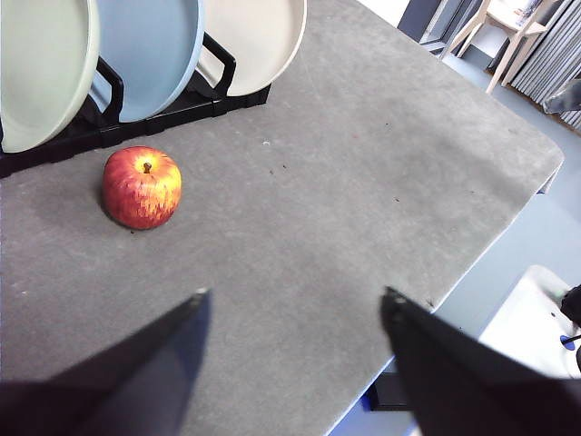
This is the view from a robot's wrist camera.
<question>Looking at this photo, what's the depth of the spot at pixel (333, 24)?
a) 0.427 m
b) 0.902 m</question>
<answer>b</answer>
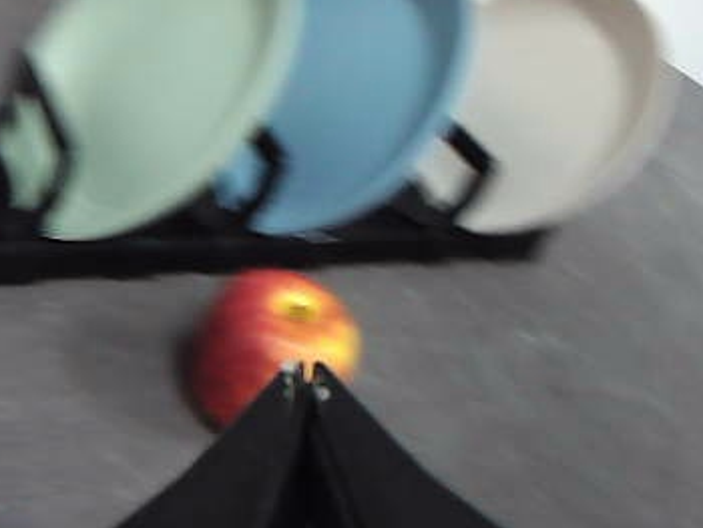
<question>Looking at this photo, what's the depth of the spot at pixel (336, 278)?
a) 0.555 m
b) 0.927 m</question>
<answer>a</answer>
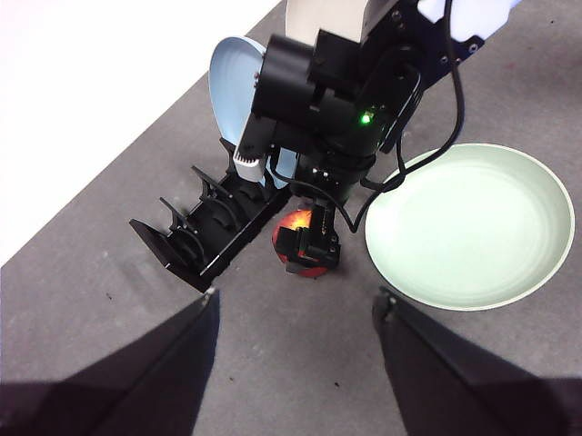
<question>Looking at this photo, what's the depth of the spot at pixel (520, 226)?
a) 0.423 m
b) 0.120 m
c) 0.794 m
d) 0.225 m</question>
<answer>a</answer>
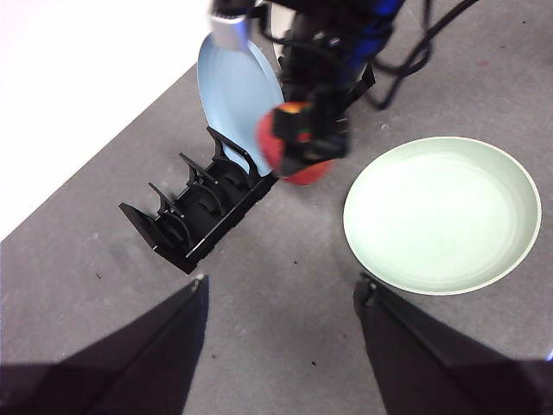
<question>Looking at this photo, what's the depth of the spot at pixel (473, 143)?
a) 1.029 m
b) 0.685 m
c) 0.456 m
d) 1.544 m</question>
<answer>c</answer>
